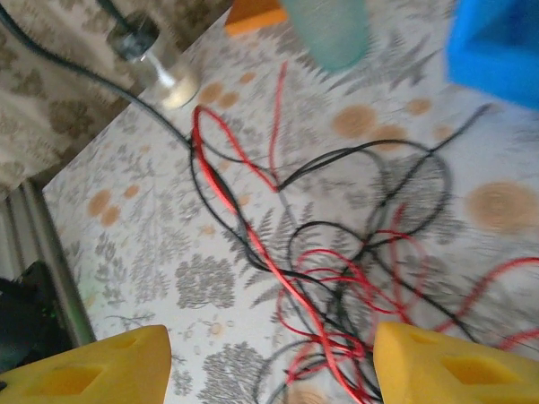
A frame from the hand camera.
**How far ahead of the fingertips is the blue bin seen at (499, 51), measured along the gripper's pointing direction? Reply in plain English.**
Depth-wise, along the approach, the blue bin seen at (499, 51) lies in front of the fingers by 18.3 centimeters.

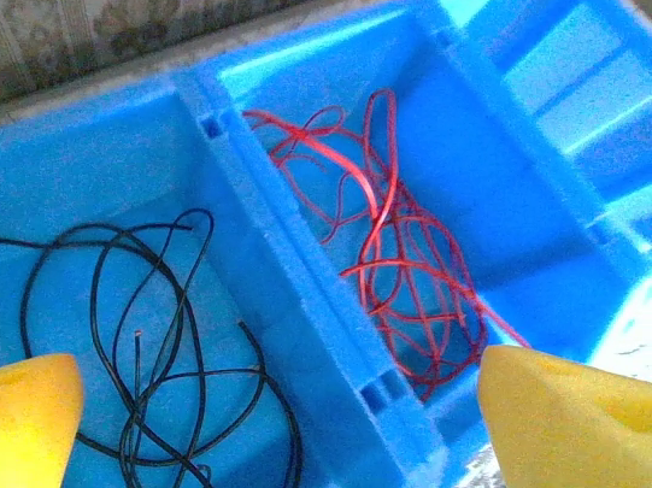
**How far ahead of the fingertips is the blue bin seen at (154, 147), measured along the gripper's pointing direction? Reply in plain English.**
Depth-wise, along the approach, the blue bin seen at (154, 147) lies in front of the fingers by 16.9 centimeters.

